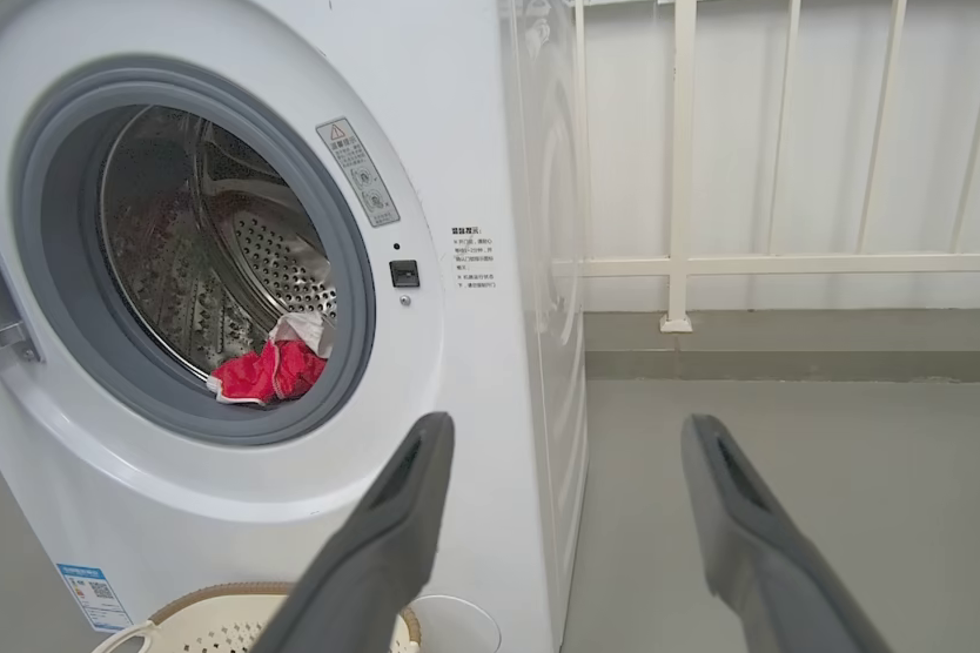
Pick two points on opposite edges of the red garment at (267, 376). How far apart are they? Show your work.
True size ≈ 10.8 cm
Endpoints: (218, 401), (314, 353)
Size in the image = √((314 - 218)² + (401 - 353)²) = 107 px
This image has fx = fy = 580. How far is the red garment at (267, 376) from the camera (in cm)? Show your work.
Depth = focal length × true size / size in the image = 580 × 10.8 / 107 = 58.5 cm
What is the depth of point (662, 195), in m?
1.385
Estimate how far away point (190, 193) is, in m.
0.829
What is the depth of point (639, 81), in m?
1.298
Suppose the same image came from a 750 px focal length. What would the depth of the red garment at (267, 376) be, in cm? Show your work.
Depth = focal length × true size / size in the image = 750 × 10.8 / 107 = 75.7 cm
